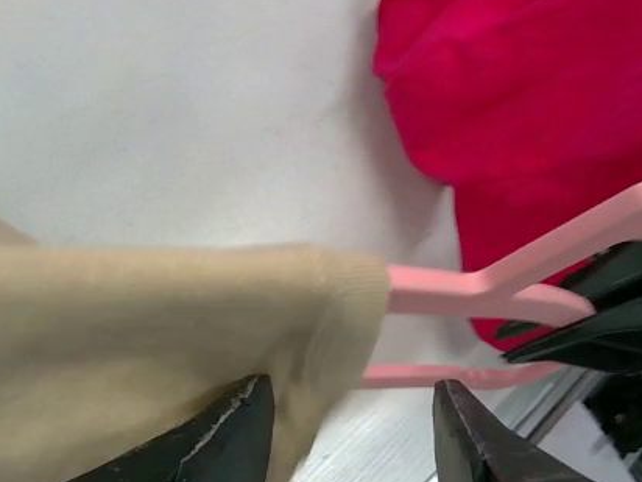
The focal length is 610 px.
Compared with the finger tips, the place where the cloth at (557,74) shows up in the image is higher.
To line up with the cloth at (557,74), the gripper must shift right.
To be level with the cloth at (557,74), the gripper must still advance 12.0 inches.
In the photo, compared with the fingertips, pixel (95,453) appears lower.
